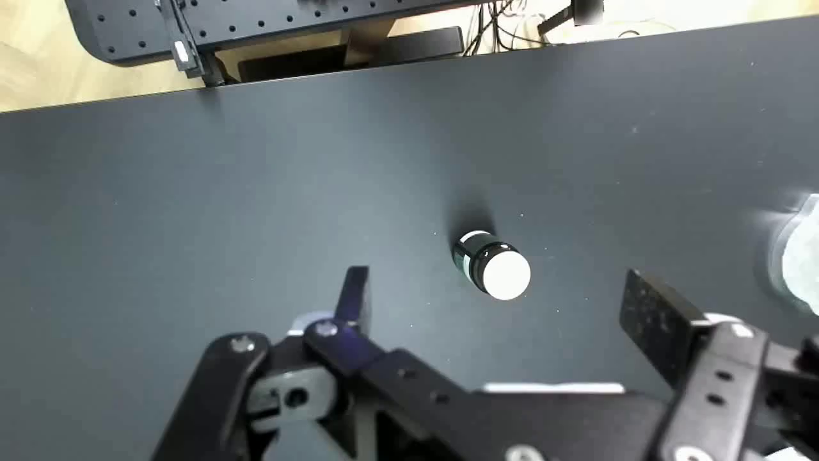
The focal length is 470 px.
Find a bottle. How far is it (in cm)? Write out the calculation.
Location: (489, 262)
Endpoints: (473, 283), (509, 244)
Span in pixels = √((509 - 473)² + (283 - 244)²) = 53 px
Real span ≈ 6.0 cm
Depth = focal length × real span / span in pixels = 470 × 6.0 / 53 = 53.2 cm
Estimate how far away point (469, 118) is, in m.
0.594
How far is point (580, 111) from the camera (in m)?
0.619
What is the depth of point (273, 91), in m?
0.547
